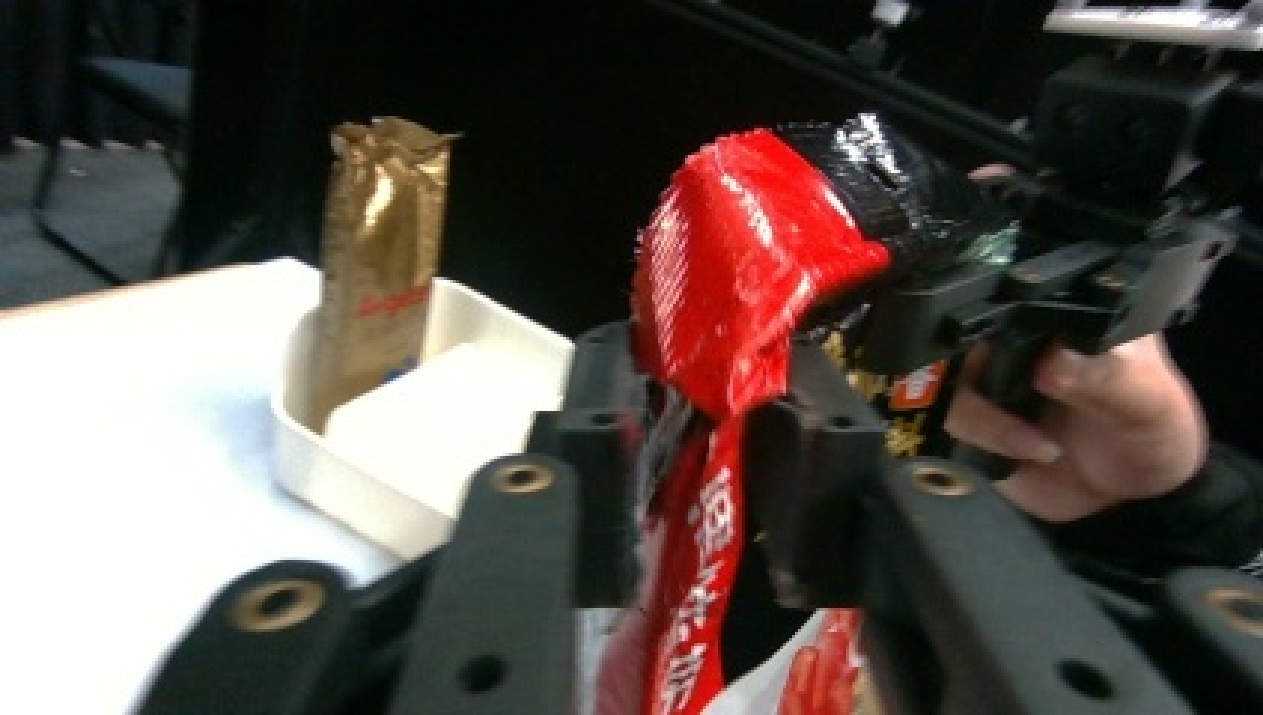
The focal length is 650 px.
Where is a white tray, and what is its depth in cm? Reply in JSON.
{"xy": [379, 472], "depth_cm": 30.0}
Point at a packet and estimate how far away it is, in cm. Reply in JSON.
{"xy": [388, 174], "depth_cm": 31.5}
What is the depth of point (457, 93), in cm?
103.3
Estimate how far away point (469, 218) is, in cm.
106.7
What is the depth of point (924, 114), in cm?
77.7
